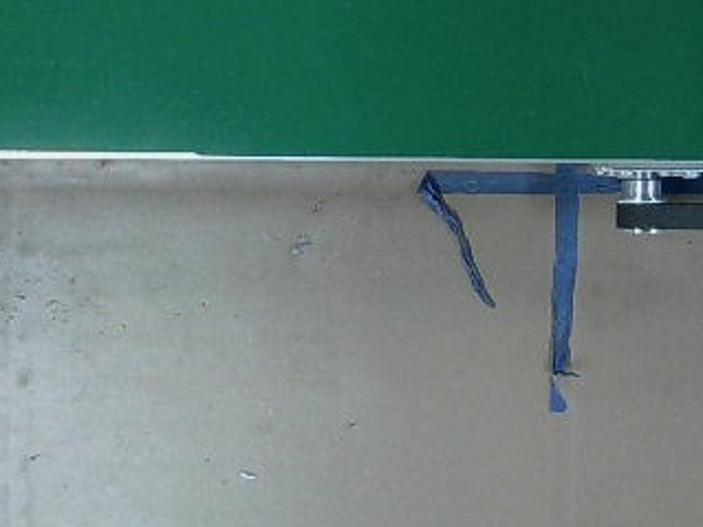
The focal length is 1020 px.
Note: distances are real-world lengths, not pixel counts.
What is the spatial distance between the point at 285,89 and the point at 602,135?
0.120 meters

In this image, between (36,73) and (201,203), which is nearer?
(36,73)

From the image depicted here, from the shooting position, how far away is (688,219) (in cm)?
39.2

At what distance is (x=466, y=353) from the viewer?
0.458m

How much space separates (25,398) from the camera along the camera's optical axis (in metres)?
0.478

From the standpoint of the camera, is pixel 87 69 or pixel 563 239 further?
pixel 563 239

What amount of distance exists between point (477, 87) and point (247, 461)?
20.5cm

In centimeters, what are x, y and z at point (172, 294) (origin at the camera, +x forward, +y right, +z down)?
(46.8, -8.1, 1.4)

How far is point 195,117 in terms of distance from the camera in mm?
387

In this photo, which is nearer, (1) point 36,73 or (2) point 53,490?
(1) point 36,73

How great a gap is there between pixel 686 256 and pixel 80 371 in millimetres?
279

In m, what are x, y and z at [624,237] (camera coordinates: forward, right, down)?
(0.447, 0.121, -0.012)

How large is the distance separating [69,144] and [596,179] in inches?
8.73

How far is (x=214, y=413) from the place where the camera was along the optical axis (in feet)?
1.545

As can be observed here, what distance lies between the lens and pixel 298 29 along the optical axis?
0.382 meters

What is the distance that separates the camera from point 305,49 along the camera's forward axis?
1.253 feet

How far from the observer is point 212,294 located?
46.7cm

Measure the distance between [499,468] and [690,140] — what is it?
175mm

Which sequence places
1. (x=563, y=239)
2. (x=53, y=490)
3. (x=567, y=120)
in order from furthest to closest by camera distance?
1. (x=53, y=490)
2. (x=563, y=239)
3. (x=567, y=120)

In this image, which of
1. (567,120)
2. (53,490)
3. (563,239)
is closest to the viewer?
(567,120)

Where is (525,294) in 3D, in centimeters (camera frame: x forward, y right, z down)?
(45.3, 7.8, 1.4)

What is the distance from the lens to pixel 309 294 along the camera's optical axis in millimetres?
462

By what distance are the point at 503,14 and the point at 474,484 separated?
0.211 meters
